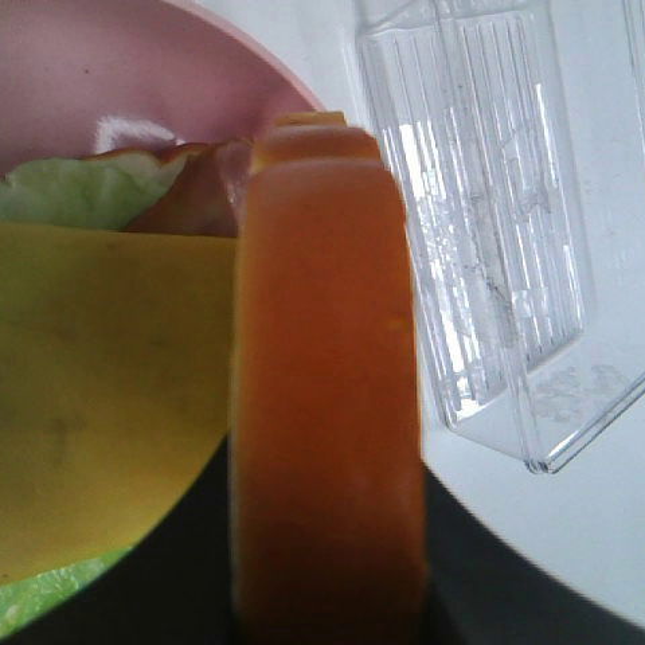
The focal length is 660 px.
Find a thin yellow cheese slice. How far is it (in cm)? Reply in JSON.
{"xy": [79, 343], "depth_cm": 15.1}
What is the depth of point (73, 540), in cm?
15.3
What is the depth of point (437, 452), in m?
0.29
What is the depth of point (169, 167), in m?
0.18
